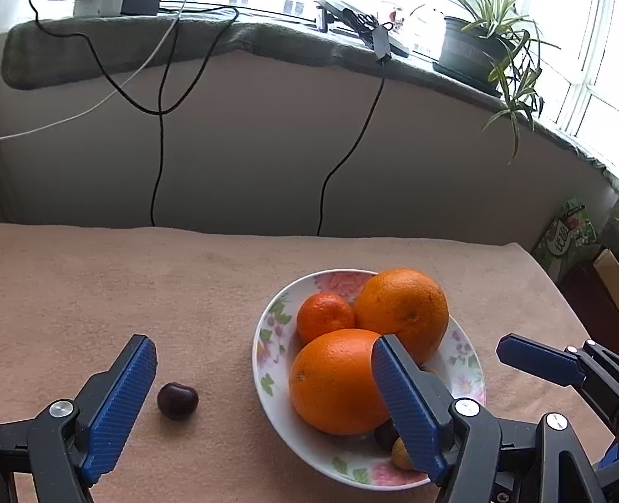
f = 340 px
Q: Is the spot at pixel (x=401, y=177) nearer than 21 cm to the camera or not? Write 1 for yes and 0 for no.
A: 0
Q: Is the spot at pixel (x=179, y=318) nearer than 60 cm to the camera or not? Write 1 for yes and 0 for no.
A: 1
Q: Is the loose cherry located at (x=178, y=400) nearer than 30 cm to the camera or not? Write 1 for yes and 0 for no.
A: 1
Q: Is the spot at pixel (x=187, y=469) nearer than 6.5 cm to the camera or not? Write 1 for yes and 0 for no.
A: 0
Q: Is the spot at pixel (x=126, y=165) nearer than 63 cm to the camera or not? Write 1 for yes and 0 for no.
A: 1
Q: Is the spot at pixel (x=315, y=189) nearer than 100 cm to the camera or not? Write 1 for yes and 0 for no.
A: 1
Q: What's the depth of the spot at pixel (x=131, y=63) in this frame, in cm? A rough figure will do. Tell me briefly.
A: Maybe 30 cm.
